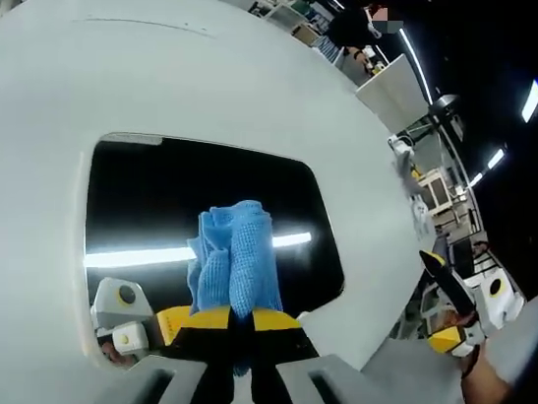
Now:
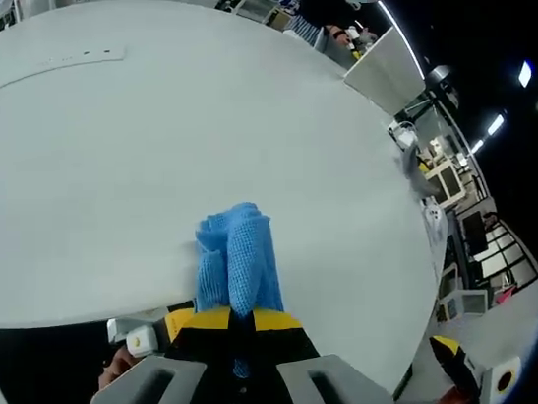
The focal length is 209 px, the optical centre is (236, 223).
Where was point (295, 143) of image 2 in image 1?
[320, 120]
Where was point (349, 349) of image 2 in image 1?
[361, 247]
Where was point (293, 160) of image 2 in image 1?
[320, 127]
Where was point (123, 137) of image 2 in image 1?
[232, 81]
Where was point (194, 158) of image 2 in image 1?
[271, 105]
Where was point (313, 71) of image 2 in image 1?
[331, 83]
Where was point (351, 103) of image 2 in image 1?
[359, 113]
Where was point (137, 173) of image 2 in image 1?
[244, 100]
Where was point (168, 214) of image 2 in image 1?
[263, 122]
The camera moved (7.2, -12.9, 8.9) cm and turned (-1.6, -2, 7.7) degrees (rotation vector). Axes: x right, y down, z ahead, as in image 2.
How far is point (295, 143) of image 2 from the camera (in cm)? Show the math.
Same point in image 1: (320, 120)
Lens distortion: too large to triangulate
Depth by eye ~ 24.9 cm
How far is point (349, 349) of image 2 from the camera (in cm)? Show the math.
Same point in image 1: (361, 247)
Lens distortion: too large to triangulate
Depth by eye ~ 16.5 cm
